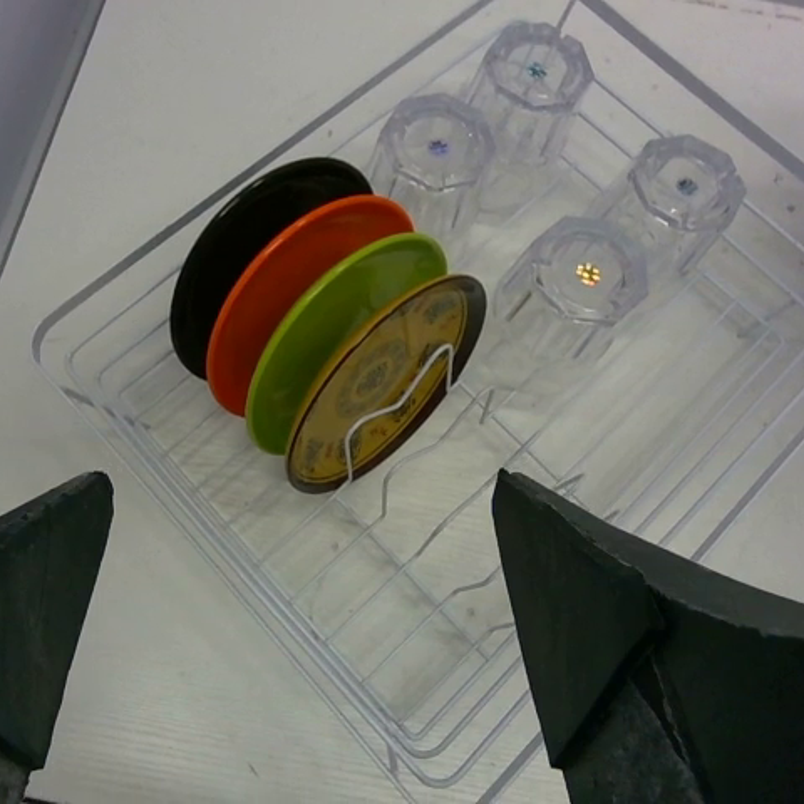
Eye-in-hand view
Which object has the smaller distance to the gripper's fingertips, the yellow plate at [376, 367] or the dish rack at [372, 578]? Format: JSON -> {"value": "yellow plate"}
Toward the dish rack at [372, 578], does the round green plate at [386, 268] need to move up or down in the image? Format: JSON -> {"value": "down"}
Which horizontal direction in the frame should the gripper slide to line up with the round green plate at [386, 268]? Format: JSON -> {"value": "right"}
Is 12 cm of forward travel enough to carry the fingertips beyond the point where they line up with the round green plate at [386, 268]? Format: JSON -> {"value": false}
